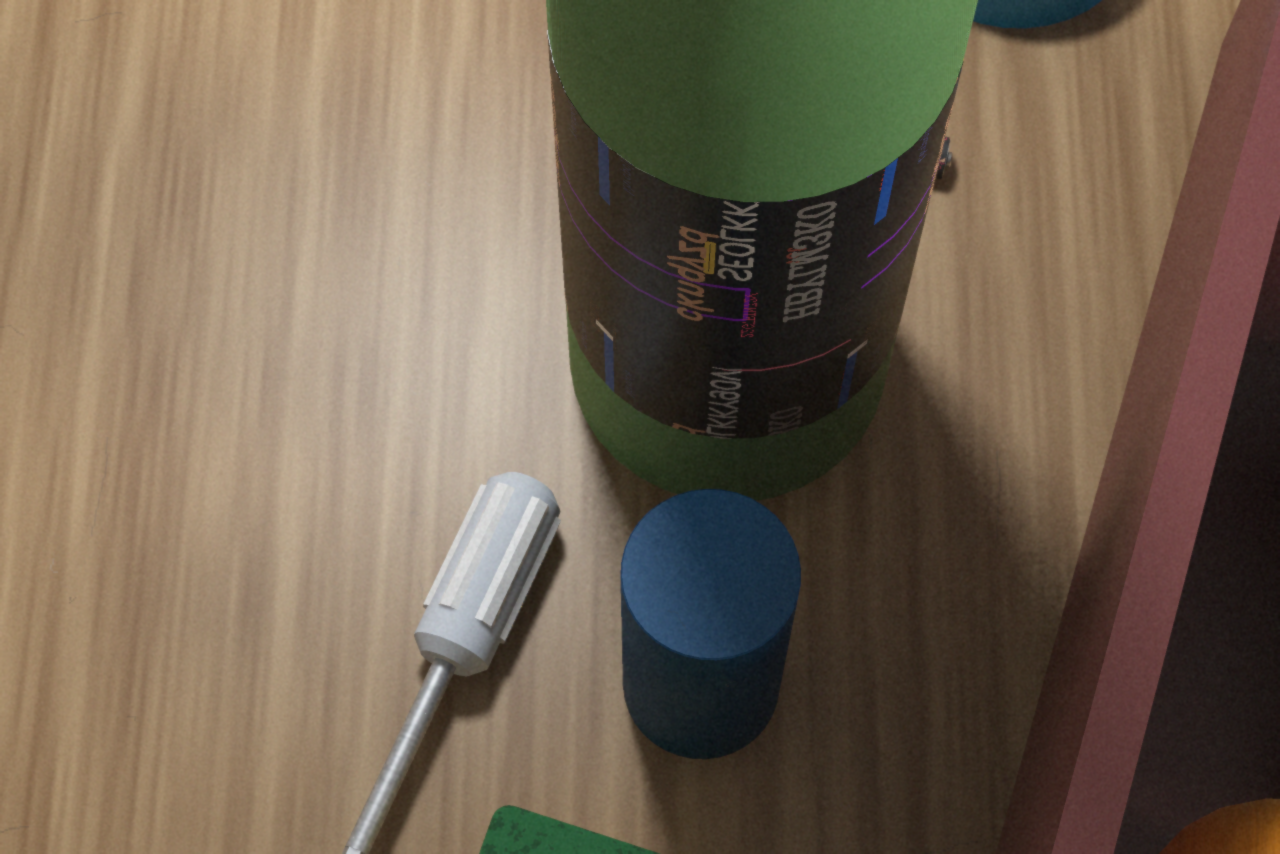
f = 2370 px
1. Along the viewing direction, how far away is the cylinder seen at (706,621)?
(a) 81.5 cm
(b) 26.2 cm
(c) 46.2 cm
(d) 14.9 cm
(c)
2. Depth to the screwdriver seen at (467,615), please.
(a) 20.5 cm
(b) 83.8 cm
(c) 32.7 cm
(d) 52.4 cm
(d)
3. Tell me which of the surface at (541,532) and the surface at (860,253) sits nearer to the lens.
(a) the surface at (860,253)
(b) the surface at (541,532)
(a)
4. Estimate how far from the lens the surface at (553,212) is.
(a) 12.7 cm
(b) 58.3 cm
(c) 35.1 cm
(d) 21.1 cm
(b)
5. Estimate the true distance between the screwdriver seen at (467,615) and the cylinder seen at (706,621).
(a) 14.2 cm
(b) 8.0 cm
(c) 25.3 cm
(d) 4.5 cm
(b)
6. For this image, determine the depth of the surface at (989,296).
(a) 57.4 cm
(b) 27.1 cm
(a)
